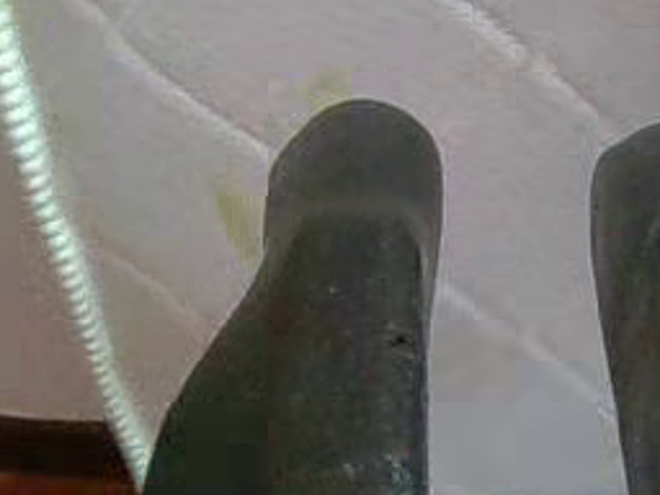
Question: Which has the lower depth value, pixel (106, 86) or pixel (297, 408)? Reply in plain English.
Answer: Pixel (297, 408) is nearer.

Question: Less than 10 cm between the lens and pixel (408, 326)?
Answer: yep

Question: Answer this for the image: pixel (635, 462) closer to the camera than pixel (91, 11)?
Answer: yep

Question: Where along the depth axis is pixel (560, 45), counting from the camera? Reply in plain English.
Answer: That's 34.7 cm.

